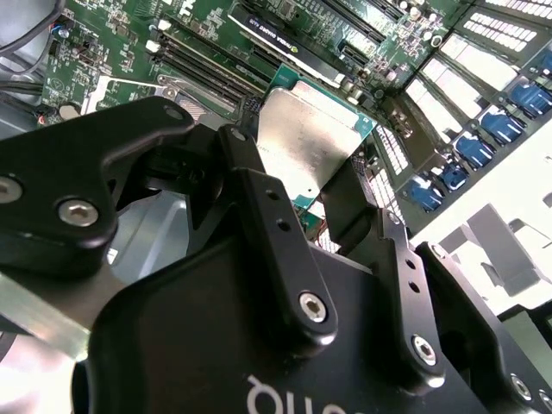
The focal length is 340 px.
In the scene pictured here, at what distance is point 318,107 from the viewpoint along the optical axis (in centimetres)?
14.0

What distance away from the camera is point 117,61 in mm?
305

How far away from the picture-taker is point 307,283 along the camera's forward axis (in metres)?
0.072

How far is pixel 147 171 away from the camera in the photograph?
10.2 cm

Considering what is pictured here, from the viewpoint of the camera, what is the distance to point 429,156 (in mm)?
230

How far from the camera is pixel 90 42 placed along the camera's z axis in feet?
0.968

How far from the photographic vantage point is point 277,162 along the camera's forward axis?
156 millimetres

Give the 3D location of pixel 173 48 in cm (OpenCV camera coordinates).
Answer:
(-8.6, -13.5, 29.3)

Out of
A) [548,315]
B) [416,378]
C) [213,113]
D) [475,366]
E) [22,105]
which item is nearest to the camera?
[416,378]

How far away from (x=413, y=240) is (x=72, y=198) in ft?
0.654

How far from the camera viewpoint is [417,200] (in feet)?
0.779

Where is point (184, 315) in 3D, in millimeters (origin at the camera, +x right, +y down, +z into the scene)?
(-16, 20, 62)

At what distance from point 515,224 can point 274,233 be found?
0.441 m

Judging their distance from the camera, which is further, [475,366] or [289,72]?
[289,72]

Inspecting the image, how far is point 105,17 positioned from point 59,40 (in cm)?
5.0

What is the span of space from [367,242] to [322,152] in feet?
0.163

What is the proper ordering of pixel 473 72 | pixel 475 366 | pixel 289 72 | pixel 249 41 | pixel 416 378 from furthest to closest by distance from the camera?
pixel 249 41
pixel 473 72
pixel 289 72
pixel 475 366
pixel 416 378

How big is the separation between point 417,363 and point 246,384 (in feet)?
0.120

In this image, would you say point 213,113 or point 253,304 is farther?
point 213,113

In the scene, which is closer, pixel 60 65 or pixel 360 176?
pixel 360 176

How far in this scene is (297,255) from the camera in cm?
7.7

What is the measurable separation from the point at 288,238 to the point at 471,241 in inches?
14.84

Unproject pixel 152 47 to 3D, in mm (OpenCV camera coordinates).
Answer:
(-100, -129, 277)
